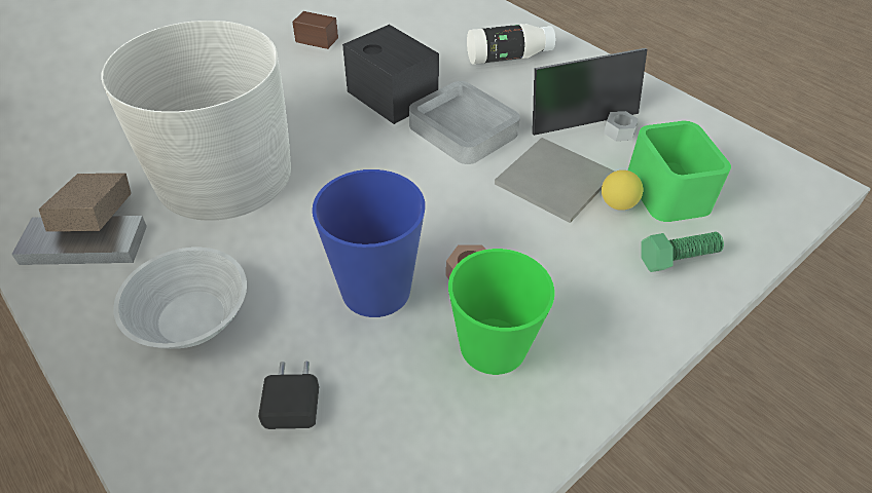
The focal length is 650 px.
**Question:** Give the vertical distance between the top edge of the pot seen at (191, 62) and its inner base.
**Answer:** 12.9 cm.

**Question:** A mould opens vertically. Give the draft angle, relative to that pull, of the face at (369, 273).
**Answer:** 7°.

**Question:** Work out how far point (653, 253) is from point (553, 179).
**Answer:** 14.0 cm.

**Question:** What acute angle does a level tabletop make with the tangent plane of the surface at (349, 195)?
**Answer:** 82°.

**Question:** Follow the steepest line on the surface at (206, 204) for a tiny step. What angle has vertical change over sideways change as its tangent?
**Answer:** 85°.

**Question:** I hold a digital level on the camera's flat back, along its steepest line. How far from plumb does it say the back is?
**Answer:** 47°.

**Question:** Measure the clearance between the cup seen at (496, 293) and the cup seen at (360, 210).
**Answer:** 3.7 cm.

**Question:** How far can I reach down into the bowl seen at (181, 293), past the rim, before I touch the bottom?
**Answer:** 3.2 cm.

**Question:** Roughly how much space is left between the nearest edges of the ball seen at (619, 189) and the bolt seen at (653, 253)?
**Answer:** 4.4 cm.

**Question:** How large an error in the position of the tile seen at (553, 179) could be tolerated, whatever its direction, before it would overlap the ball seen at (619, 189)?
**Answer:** 0.8 cm.

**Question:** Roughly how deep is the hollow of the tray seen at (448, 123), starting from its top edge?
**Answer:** 1.4 cm.

